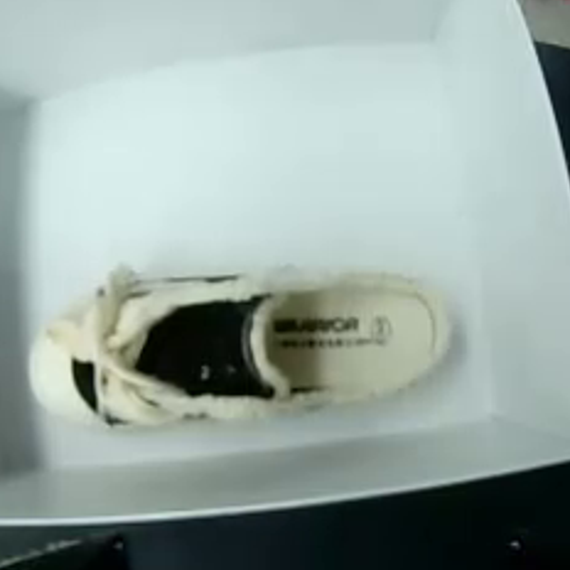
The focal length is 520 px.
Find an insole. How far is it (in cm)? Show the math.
Pixel: (340, 337)
Opposite edges: (352, 288), (352, 394)
Span in pixels = 394 - 288 = 106 px
Physical span ≈ 6.5 cm
Distance from the camera = focal length * physical span / span in pixels = 520 * 6.5 / 106 = 31.9 cm
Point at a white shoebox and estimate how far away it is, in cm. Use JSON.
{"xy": [296, 92], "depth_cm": 34.1}
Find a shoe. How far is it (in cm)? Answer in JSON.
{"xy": [237, 347], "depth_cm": 27.4}
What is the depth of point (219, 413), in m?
0.249
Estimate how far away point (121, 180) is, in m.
0.340
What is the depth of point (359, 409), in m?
0.343
